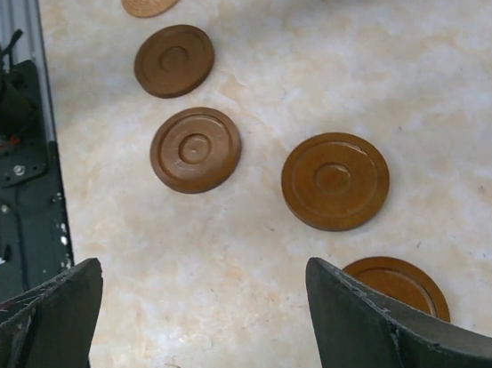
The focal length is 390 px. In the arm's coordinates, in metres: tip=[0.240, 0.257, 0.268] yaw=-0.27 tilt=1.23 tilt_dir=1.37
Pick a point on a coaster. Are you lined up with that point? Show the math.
Coaster: pixel (396, 284)
Where the gripper would land if it went straight down: (259, 321)
Error right in the image ≈ 0.131 m
Error up in the image ≈ 0.029 m
Image right, in the arm's axes = (cos(yaw), sin(yaw)) = (cos(-0.27), sin(-0.27)) = (0.964, -0.267)
Image up, in the arm's axes = (-sin(yaw), cos(yaw)) = (0.267, 0.964)
Move = error right × image right + error up × image up = 0.131 × (0.964, -0.267) + 0.029 × (0.267, 0.964) = (0.134, -0.007) m
Goal = tip + move = (0.240, 0.257) + (0.134, -0.007) = (0.374, 0.250) m
Distance to move = √(0.134² + (-0.007)²) = 0.134 m
Lined up (within 0.02 m)? 0.134 ≥ 0.02, so no
